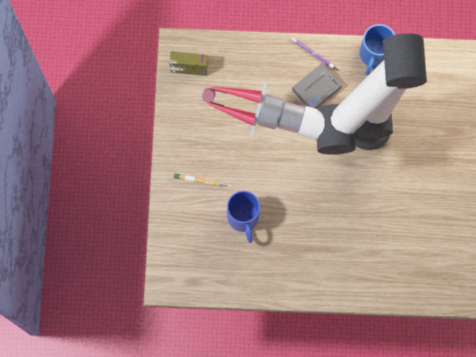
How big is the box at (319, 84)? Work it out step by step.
Real size ≈ 9.3 cm
Edge pixels: (301, 100), (332, 74)
Size in the image = √((332 − 301)² + (100 − 74)²) = 40 px
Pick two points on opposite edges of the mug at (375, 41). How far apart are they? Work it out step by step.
Real size ≈ 9.7 cm
Edge pixels: (366, 64), (383, 25)
Size in the image = √((383 − 366)² + (64 − 25)²) = 43 px
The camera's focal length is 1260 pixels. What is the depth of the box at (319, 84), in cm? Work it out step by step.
Depth = focal length × real size / size in the image = 1260 × 9.3 / 40 = 292.9 cm
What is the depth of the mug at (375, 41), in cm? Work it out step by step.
Depth = focal length × real size / size in the image = 1260 × 9.7 / 43 = 284.2 cm
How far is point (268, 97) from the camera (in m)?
2.53
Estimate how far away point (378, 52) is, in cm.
289.6
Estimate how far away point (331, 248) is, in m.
2.79
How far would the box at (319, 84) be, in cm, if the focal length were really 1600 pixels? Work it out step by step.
Depth = focal length × real size / size in the image = 1600 × 9.3 / 40 = 372.0 cm
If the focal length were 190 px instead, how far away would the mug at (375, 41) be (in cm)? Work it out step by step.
Depth = focal length × real size / size in the image = 190 × 9.7 / 43 = 42.9 cm
